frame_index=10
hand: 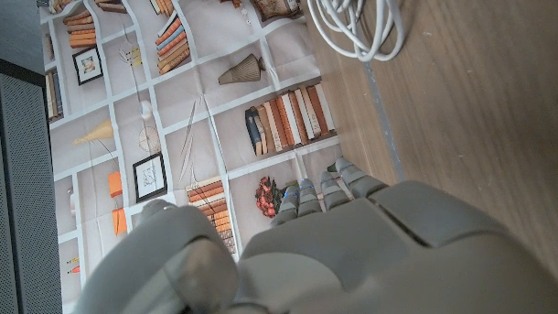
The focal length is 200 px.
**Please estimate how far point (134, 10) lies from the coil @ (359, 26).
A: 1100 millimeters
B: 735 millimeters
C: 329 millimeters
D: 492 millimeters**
B

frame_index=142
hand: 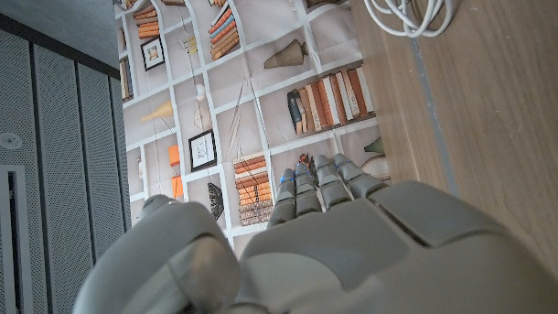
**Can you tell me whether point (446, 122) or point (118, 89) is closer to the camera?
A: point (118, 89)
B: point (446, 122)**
B

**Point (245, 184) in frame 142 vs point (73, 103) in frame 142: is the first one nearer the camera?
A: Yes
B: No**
A

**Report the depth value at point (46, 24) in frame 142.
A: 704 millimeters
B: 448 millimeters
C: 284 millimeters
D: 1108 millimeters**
D

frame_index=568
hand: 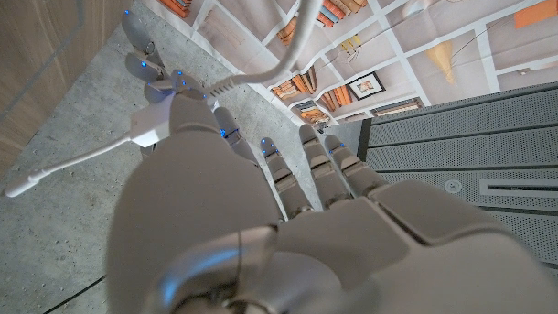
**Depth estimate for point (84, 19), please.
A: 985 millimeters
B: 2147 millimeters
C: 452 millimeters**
C

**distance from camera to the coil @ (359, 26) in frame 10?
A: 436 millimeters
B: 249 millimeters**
B

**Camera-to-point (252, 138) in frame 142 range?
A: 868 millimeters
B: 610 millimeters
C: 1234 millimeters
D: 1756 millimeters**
B

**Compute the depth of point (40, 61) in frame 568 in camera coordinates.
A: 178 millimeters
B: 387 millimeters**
B

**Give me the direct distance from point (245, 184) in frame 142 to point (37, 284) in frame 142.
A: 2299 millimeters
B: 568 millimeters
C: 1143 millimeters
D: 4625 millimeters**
C

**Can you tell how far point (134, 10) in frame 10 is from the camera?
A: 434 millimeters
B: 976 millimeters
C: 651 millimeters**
C

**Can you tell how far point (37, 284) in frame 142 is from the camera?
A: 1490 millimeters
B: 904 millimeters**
B

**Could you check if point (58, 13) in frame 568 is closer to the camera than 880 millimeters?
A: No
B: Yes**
B

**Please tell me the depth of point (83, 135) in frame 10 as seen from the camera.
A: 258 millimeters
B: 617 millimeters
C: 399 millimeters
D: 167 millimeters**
B

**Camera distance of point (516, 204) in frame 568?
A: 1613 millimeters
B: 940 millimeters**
B

